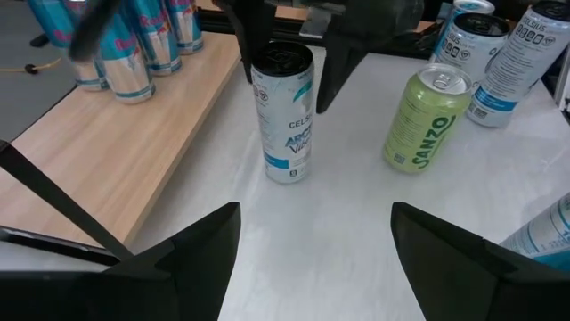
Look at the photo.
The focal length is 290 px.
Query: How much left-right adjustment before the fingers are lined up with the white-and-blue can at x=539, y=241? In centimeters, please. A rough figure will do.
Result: right 19
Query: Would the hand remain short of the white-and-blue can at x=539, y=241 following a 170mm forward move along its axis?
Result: No
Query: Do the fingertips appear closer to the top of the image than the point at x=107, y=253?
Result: Yes
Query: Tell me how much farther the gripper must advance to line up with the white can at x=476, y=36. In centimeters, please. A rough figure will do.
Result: 21
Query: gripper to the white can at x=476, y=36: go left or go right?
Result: right
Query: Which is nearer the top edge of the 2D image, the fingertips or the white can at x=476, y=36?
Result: The white can at x=476, y=36
